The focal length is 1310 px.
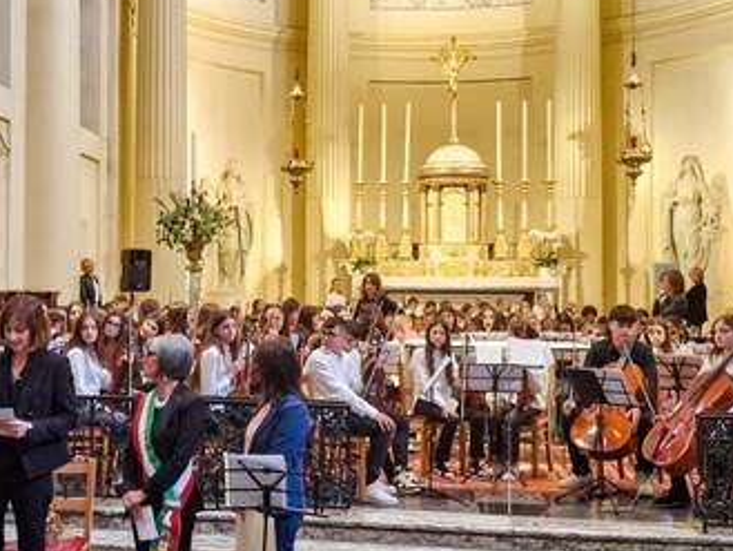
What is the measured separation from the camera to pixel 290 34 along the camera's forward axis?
26251 mm

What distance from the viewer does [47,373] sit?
6137 mm

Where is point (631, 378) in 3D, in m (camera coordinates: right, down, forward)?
(1.98, 0.76, 10.01)

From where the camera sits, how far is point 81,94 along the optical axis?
66.6ft

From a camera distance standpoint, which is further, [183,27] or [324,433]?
[183,27]

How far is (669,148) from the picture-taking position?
81.4 feet

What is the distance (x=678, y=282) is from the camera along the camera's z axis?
1751cm

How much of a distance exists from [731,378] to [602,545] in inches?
67.6

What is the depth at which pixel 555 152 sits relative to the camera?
25.2m

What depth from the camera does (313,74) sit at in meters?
25.1

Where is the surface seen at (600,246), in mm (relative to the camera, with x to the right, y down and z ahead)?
(4369, -550, 24960)

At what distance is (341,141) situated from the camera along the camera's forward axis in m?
25.2

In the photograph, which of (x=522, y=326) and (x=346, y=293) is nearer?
(x=522, y=326)

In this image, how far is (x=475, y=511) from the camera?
30.6ft

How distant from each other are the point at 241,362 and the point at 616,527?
12.6 feet

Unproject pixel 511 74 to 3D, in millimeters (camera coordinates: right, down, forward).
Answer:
(2924, -4065, 26709)

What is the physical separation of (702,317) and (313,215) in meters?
8.87

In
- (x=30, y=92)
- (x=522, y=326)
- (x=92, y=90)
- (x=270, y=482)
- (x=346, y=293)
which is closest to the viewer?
(x=270, y=482)

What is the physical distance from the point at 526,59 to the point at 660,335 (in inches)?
541

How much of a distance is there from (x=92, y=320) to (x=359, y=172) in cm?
1621

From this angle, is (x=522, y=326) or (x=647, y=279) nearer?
(x=522, y=326)

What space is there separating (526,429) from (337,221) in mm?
11623

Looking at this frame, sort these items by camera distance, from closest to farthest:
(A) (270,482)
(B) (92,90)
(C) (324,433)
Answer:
(A) (270,482)
(C) (324,433)
(B) (92,90)
